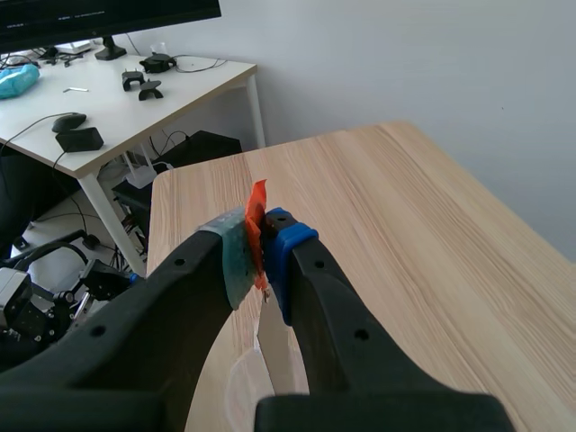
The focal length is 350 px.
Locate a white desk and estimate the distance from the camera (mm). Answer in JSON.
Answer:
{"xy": [117, 99], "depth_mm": 1118}

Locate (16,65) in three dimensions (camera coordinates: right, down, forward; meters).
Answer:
(-1.186, -0.638, 1.486)

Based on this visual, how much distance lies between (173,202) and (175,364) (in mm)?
656

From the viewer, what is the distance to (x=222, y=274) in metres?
0.103

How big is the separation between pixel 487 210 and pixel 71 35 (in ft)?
3.841

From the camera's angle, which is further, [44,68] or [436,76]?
[44,68]

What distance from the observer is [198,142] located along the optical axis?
141.0cm

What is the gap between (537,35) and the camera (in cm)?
75.8

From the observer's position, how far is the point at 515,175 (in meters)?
0.969

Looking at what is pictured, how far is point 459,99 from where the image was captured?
0.930 m

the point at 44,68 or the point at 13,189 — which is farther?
the point at 44,68

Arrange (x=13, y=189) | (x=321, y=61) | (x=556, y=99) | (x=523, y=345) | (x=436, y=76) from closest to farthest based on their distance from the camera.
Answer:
(x=523, y=345), (x=556, y=99), (x=436, y=76), (x=321, y=61), (x=13, y=189)

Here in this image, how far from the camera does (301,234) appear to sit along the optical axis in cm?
10.3

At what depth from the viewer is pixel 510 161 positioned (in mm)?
951

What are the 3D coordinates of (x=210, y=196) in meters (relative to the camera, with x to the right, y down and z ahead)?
(-0.165, -0.035, 0.697)

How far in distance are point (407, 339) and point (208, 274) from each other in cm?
40.7

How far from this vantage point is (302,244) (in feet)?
0.330

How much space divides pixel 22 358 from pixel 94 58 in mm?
1530
